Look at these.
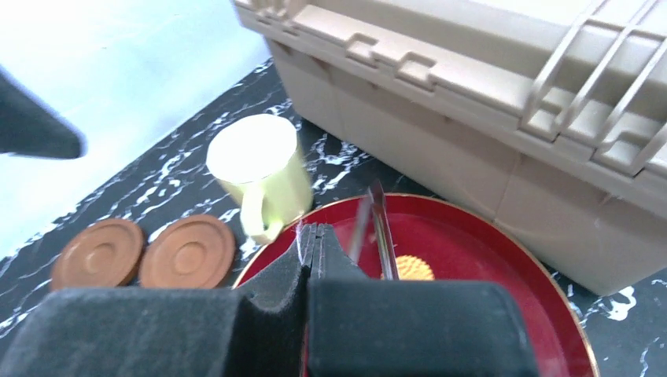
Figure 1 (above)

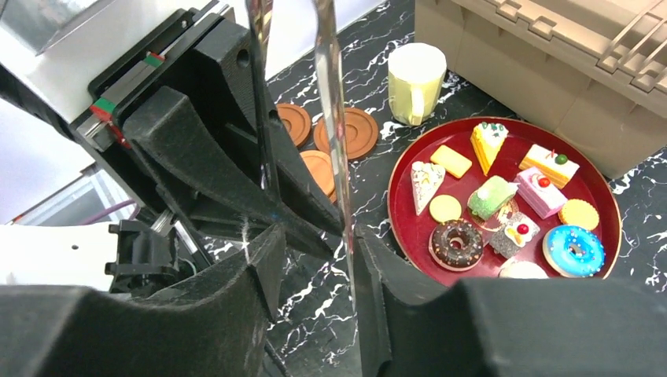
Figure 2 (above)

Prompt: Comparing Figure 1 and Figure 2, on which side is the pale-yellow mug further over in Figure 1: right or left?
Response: Left

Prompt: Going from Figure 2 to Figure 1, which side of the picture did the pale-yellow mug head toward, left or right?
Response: Left

